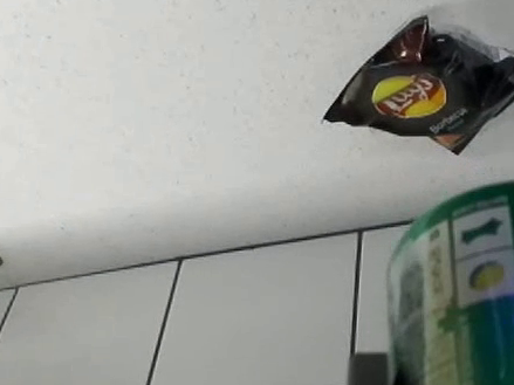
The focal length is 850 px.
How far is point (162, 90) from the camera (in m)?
0.768
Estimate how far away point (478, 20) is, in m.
0.707
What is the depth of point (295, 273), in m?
0.874
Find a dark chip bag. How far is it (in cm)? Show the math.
Location: (437, 82)
Opposite edges: (419, 134), (457, 35)
Apparent size = √((457 - 419)² + (134 - 35)²) = 106 px
Physical size ≈ 9.0 cm
Distance from the camera = focal length · physical size / apparent size = 850 · 9.0 / 106 = 72.2 cm
